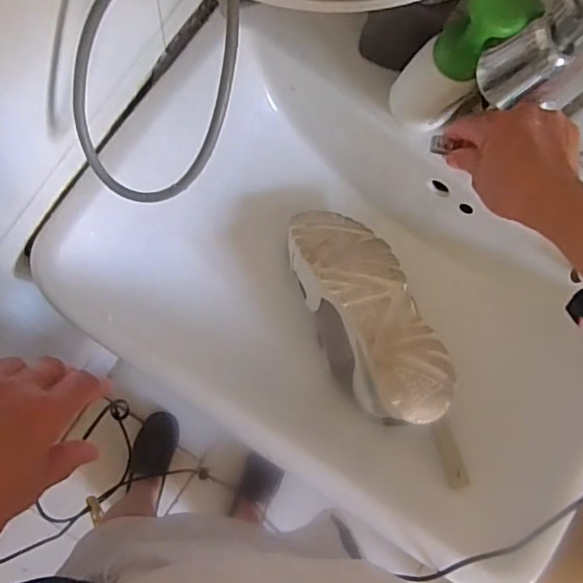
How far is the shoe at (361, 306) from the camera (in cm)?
63.2
